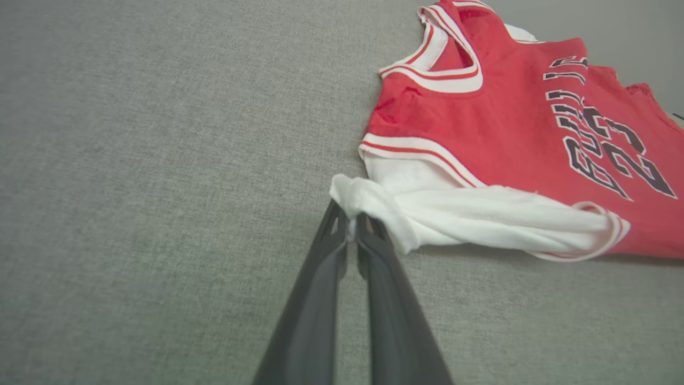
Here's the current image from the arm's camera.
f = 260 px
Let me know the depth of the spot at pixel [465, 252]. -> 0.143m
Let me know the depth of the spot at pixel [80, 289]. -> 0.096m
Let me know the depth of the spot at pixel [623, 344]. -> 0.143m
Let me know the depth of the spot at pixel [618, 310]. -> 0.152m
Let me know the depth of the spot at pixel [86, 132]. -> 0.125m
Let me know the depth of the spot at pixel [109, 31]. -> 0.162m
